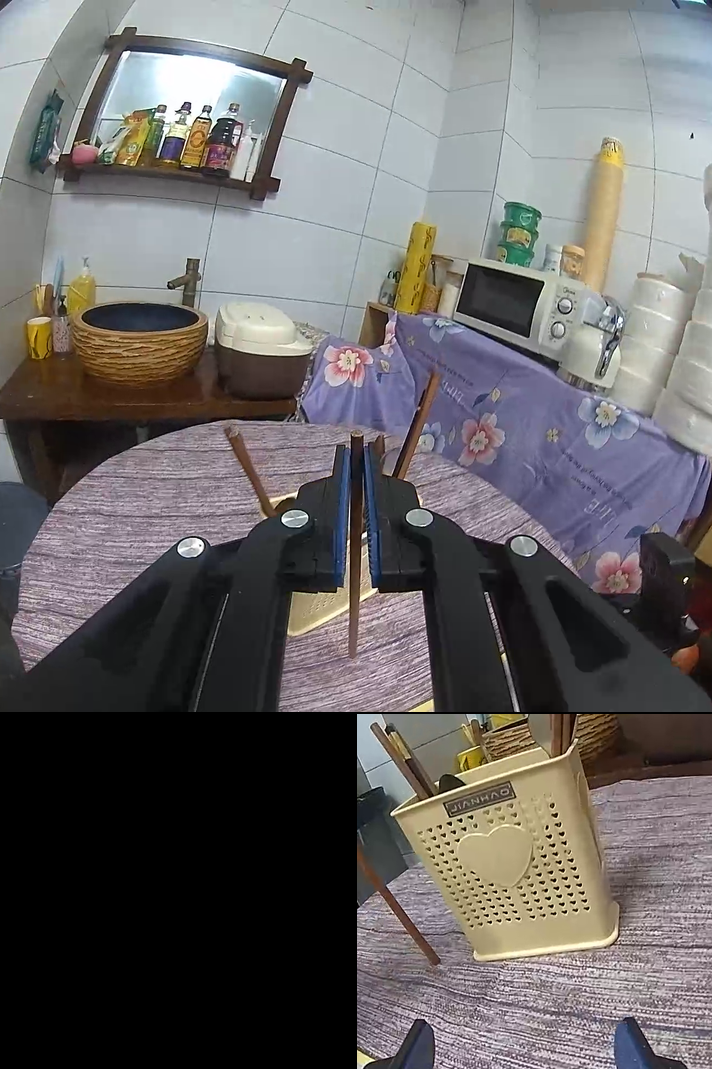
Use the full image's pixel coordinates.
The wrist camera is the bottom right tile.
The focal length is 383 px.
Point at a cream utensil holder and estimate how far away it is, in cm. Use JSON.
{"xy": [511, 862], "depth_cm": 27.3}
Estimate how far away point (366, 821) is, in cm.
93.2
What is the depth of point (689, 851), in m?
0.374
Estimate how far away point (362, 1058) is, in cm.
29.0
